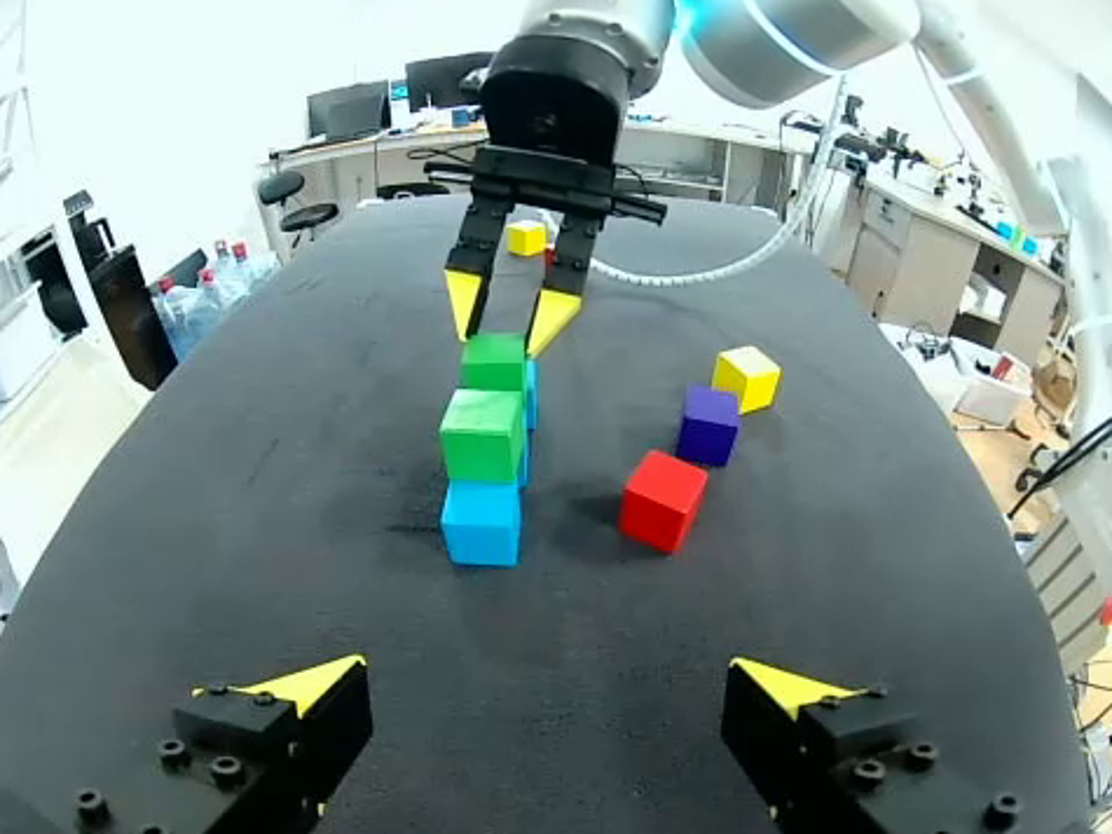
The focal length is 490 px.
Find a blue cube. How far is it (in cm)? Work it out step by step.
Position in the image: (483, 511)
Edges: (441, 521), (520, 525)
Size in pixels = √((520 − 441)² + (525 − 521)²) = 79 px
Actual size ≈ 3.3 cm
Depth = focal length × actual size / size in pixels = 490 × 3.3 / 79 = 20.5 cm
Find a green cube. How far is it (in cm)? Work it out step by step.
Position in the image: (483, 429)
Edges: (482, 392), (482, 481)
Size in pixels = 481 − 392 = 89 px
Actual size ≈ 3.8 cm
Depth = focal length × actual size / size in pixels = 490 × 3.8 / 89 = 20.9 cm
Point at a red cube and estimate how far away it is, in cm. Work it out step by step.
Position in the image: (666, 488)
Edges: (643, 542), (678, 461)
Size in pixels = √((678 − 643)² + (542 − 461)²) = 88 px
Actual size ≈ 4.1 cm
Depth = focal length × actual size / size in pixels = 490 × 4.1 / 88 = 22.8 cm
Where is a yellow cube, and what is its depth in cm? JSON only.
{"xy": [747, 376], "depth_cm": 27.5}
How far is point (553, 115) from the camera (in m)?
0.185
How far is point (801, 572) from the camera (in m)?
0.215
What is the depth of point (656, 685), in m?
0.182
